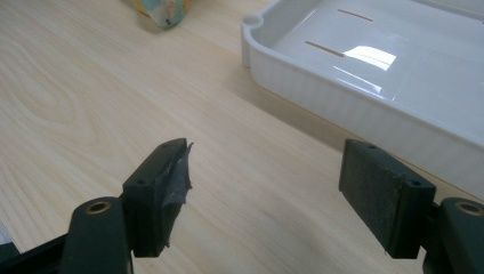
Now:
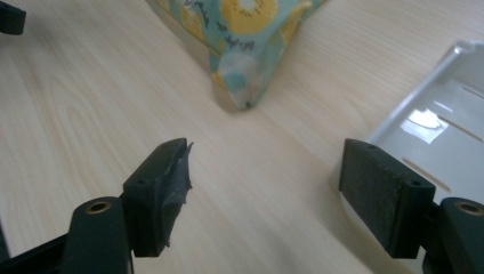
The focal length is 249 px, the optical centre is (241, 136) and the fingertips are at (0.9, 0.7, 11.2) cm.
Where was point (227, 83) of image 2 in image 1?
[144, 3]
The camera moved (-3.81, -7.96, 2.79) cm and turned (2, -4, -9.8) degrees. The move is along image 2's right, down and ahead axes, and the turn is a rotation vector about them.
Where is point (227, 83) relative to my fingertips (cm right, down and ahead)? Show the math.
Same point in image 1: (144, 3)
Lens distortion: small
Corrected for the turn = (144, 3) rotated by (-2, 4, 9.8) degrees = (187, 4)
Disparity in y = 4 - 83 = -79 px
Pixels from centre = 4 - 136 = -132 px
Depth = (focal length * move down - pixels from centre * move ahead) / disparity = (249 * (-7.96) - (-132) * 2.79) / (-79) = (-1982.04 - (-368.28)) / (-79) = -1613.76 / (-79) = 20.4 cm
Right of the camera = (x - centre x) * depth / focal length = (227 - 241) * 20.4 / 249 = -1.1 cm
Down from the camera = (y - centre y) * depth / focal length = (83 - 136) * 20.4 / 249 = -4.3 cm
Offset = (right, down, depth) - fingertips = (-1.1, -4.3, 20.4) - (0.9, 0.7, 11.2) = (-2.0, -5.0, 9.2) cm
Would the fingertips close on that exact spot? no
